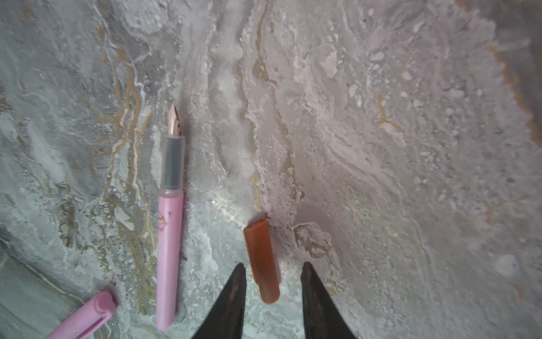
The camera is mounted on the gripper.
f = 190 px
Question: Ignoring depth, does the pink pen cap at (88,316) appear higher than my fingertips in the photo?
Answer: No

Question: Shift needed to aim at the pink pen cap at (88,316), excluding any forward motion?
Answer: Left: 11.4 centimeters, down: 4.3 centimeters

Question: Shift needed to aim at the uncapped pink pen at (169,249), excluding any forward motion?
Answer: Left: 5.8 centimeters, up: 0.2 centimeters

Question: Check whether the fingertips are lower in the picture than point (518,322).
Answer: No

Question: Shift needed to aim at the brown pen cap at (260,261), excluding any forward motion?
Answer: Left: 0.6 centimeters, up: 0.1 centimeters

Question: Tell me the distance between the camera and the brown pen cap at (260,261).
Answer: 10.1 centimeters

